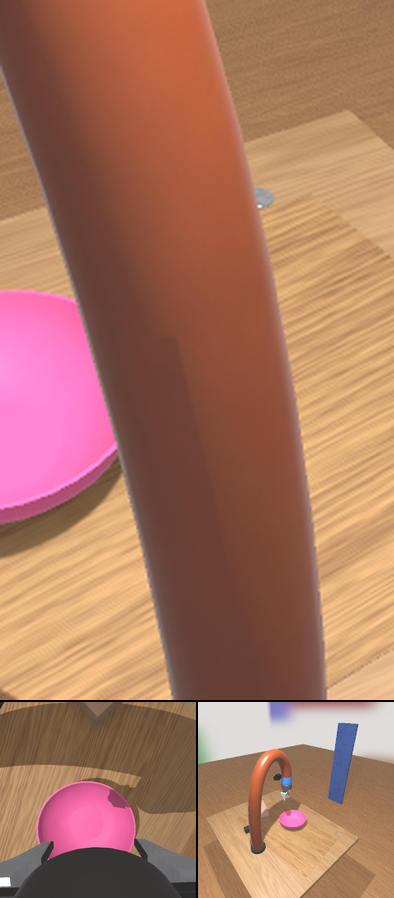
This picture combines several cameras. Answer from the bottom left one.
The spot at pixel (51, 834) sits 32.7cm from the camera.
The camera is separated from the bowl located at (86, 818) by 34.8cm.
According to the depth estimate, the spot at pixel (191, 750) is 35.0cm from the camera.
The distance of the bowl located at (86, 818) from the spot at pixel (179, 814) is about 22.1cm.
